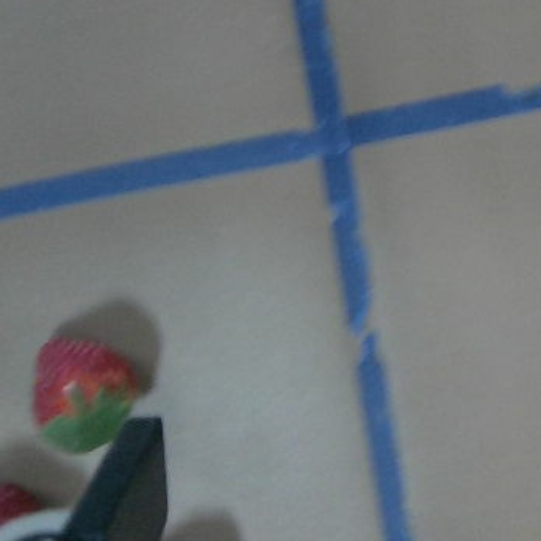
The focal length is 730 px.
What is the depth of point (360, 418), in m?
0.240
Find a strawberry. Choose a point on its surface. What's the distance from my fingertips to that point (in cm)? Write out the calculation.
Where the fingertips would meet: pixel (381, 429), depth ~ 16.0 cm
Strawberry: pixel (85, 383), depth ~ 22.5 cm
Forward = object depth - fingertip depth = 22.5 - 16.0 = 6.5 cm
Right of the fingertips ~ -8.7 cm
Down from the fingertips ~ 0.9 cm
Straight-line distance = sqrt(forward**2 + right**2 + down**2) = sqrt(6.5**2 + (-8.7)**2 + 0.9**2) = 10.9 cm
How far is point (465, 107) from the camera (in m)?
0.222
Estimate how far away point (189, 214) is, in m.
0.234
